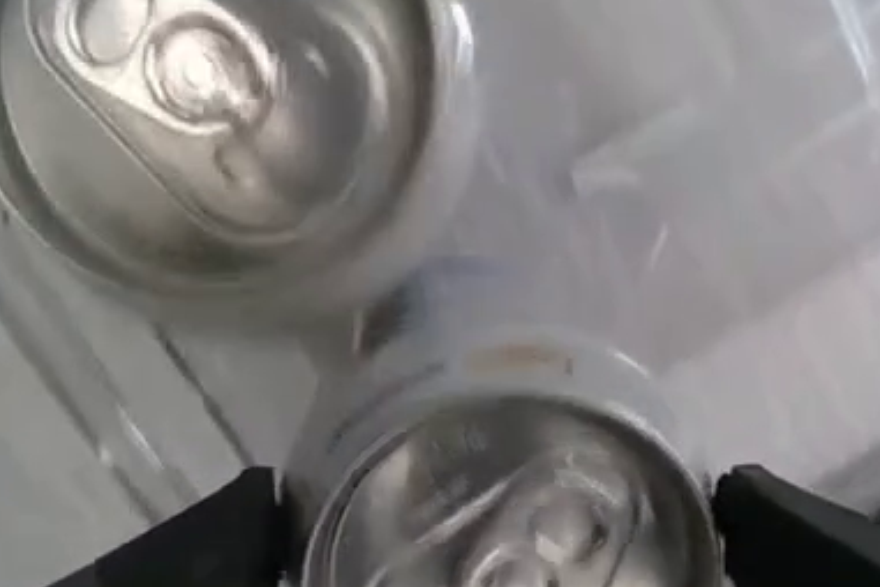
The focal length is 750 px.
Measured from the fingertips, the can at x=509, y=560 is 2 cm away.
